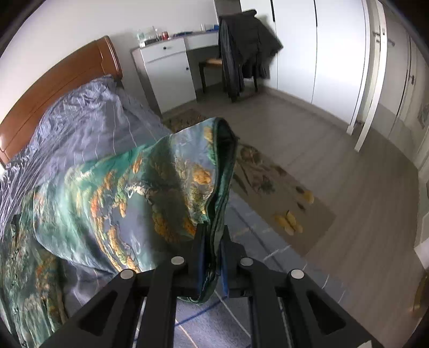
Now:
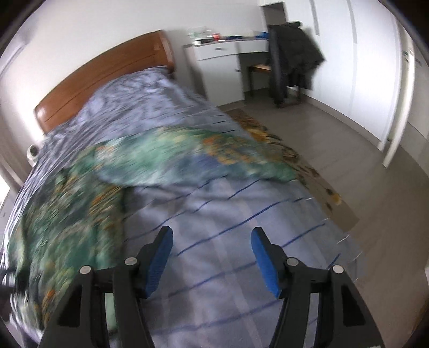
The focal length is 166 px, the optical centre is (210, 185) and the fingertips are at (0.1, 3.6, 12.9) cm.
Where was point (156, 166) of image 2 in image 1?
[75, 242]
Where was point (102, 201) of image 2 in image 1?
[43, 273]
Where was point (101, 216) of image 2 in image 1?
[44, 294]
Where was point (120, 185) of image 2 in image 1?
[54, 255]
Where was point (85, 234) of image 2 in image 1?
[40, 311]
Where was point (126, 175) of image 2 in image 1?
[55, 247]
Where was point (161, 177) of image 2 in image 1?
[81, 259]
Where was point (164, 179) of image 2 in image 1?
[85, 263]
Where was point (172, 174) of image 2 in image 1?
[91, 258]
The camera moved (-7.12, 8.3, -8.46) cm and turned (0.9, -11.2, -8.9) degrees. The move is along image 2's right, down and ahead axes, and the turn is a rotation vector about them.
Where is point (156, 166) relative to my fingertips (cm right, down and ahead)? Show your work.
In image 1: (75, 242)
Lens distortion: too large to triangulate
Estimated depth ≈ 29.7 cm
Right of the camera ≈ -10.0 cm
Down from the camera ≈ -3.4 cm
Offset = (right, down, depth) - fingertips = (-10.0, -3.4, 29.7) - (0.1, 3.6, 12.9) = (-10.1, -7.0, 16.8) cm
Would the fingertips close on that exact spot? no
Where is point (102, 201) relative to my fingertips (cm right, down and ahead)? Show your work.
In image 1: (43, 273)
Lens distortion: too large to triangulate
Estimated depth ≈ 27.3 cm
Right of the camera ≈ -21.2 cm
Down from the camera ≈ 3.2 cm
Offset = (right, down, depth) - fingertips = (-21.2, 3.2, 27.3) - (0.1, 3.6, 12.9) = (-21.3, -0.4, 14.4) cm
Would the fingertips close on that exact spot? no
